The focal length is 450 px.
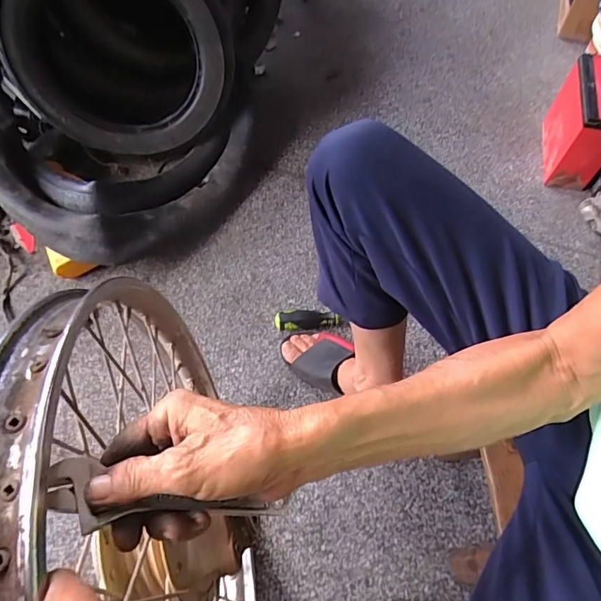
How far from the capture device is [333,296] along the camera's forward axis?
0.502 m

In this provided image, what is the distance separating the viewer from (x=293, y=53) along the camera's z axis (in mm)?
1131

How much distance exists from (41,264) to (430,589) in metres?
0.837

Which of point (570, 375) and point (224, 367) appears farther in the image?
point (224, 367)

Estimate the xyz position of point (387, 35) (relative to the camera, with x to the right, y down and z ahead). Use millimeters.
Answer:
(229, -698, 1158)

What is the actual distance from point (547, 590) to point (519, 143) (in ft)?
3.066

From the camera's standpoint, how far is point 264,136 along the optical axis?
103.1 centimetres

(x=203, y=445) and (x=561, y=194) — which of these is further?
(x=561, y=194)

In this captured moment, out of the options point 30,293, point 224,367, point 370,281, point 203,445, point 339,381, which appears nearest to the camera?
point 203,445

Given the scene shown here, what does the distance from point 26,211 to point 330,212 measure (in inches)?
24.48

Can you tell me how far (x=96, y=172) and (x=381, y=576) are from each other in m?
0.973

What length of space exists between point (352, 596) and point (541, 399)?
1.511 ft

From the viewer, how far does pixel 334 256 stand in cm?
46.0

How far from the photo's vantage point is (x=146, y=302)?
50.4cm

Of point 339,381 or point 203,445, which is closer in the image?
point 203,445

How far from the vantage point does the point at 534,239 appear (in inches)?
34.57

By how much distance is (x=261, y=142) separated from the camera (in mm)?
1029

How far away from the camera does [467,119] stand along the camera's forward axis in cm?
102.3

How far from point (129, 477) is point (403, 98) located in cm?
106.1

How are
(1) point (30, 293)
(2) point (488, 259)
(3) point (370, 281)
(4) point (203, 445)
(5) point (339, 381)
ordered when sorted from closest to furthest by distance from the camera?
(4) point (203, 445) < (2) point (488, 259) < (3) point (370, 281) < (5) point (339, 381) < (1) point (30, 293)

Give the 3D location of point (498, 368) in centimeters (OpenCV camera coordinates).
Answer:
(13.6, 4.7, 30.1)

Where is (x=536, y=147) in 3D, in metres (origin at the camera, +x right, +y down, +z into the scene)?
(0.538, -0.350, 0.989)

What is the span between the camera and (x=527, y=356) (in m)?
0.305
